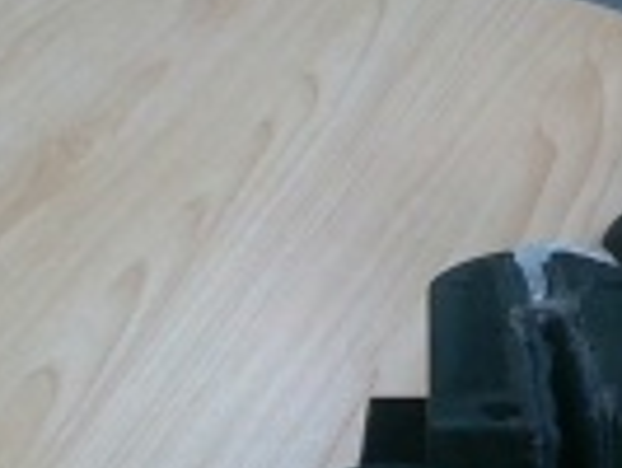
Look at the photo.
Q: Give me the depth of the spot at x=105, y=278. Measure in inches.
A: 14.2 in
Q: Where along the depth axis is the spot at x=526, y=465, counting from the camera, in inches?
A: 3.1 in
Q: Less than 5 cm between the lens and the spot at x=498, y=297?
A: no
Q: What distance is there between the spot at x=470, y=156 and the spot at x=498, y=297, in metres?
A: 0.291 m
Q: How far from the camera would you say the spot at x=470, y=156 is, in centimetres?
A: 39.2 cm
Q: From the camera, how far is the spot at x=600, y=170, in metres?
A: 0.384 m
